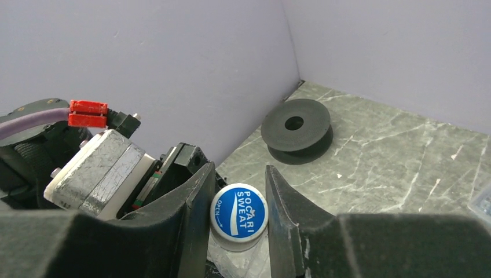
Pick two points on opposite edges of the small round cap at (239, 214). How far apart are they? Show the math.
Physical span: about 3.1 cm
Edge pixels: (239, 183), (239, 251)
Span in the image = 251 - 183 = 68 px
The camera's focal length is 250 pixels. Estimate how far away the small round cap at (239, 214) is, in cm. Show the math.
Depth = focal length * physical span / span in the image = 250 * 3.1 / 68 = 11.4 cm
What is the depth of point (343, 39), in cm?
69.4
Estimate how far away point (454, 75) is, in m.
0.541
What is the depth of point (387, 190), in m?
0.569
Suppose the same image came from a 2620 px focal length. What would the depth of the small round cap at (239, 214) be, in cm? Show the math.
Depth = focal length * physical span / span in the image = 2620 * 3.1 / 68 = 119.4 cm
